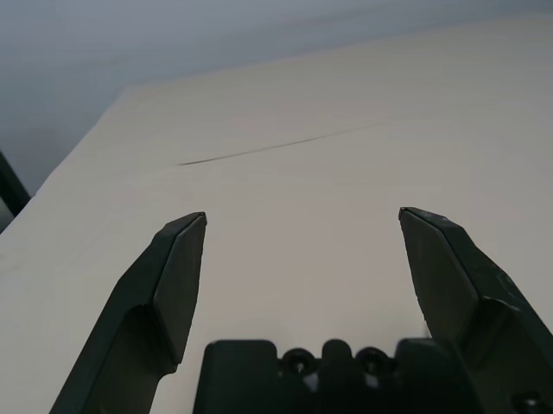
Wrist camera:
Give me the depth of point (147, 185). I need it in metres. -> 0.391 metres.
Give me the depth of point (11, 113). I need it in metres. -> 0.866 metres.
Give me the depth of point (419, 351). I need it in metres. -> 0.062 metres.
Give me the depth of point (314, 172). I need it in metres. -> 0.365 metres.
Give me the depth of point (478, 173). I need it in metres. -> 0.320 metres.
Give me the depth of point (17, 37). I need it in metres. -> 0.761 metres.
